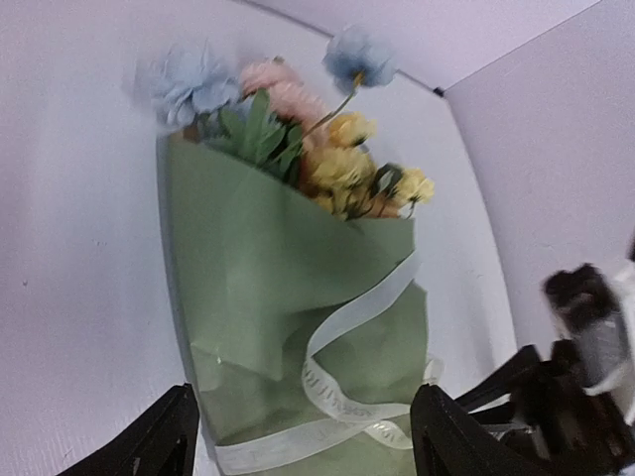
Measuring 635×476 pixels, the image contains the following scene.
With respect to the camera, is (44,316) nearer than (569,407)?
No

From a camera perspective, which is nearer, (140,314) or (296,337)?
(140,314)

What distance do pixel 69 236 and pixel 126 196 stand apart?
54mm

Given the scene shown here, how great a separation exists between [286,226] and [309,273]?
4.0cm

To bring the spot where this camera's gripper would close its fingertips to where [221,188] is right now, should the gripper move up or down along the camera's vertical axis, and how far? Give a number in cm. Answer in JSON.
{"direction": "up", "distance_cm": 8.2}

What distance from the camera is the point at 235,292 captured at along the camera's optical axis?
0.747 feet

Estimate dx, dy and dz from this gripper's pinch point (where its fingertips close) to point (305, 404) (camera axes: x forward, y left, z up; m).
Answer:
(0.140, 0.003, -0.079)

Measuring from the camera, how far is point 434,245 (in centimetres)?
48.1

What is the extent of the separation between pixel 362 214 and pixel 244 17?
0.30 m

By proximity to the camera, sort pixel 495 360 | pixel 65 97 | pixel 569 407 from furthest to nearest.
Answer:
1. pixel 495 360
2. pixel 65 97
3. pixel 569 407

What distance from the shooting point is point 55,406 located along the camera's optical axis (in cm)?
15.6

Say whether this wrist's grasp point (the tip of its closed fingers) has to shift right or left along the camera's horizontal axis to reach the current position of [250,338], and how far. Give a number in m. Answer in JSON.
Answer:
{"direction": "left", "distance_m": 0.042}

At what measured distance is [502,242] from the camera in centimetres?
65.8

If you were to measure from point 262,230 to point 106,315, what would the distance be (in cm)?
12.7

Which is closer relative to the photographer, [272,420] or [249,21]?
[272,420]

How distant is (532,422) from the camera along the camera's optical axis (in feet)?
0.53

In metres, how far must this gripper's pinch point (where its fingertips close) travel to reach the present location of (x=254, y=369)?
0.15

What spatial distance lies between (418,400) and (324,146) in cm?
26.2

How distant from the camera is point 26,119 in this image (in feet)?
0.62

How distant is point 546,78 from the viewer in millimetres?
567

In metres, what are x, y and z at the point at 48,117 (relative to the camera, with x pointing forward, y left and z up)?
(0.202, 0.207, 0.091)

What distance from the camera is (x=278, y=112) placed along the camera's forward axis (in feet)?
0.95

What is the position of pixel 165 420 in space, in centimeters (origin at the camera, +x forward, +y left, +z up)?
(7.2, 3.7, -4.8)

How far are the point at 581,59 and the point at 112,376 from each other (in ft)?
2.99

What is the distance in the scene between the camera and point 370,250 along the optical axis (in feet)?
0.96

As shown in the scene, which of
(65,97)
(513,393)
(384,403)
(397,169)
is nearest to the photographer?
(513,393)

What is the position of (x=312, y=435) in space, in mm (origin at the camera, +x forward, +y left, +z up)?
(221, -2, -152)
